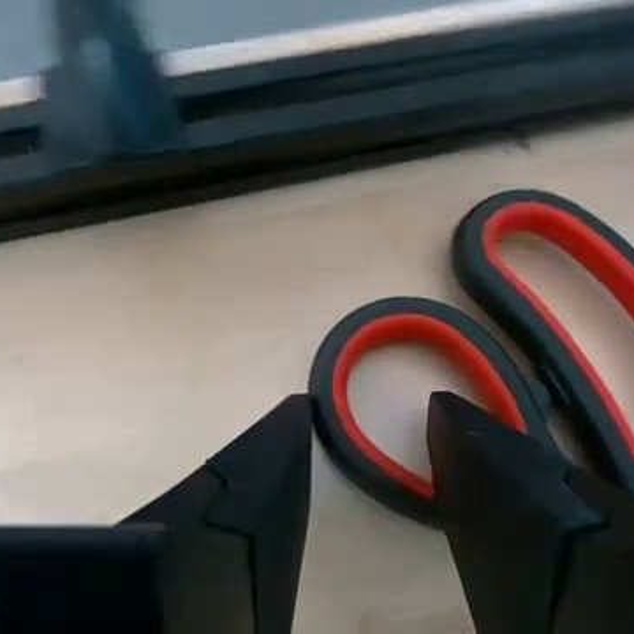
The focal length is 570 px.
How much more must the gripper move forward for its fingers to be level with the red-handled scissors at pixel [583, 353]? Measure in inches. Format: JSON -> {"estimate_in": 0.2}
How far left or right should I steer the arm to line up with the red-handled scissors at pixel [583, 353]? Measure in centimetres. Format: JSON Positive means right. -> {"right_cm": 4.0}
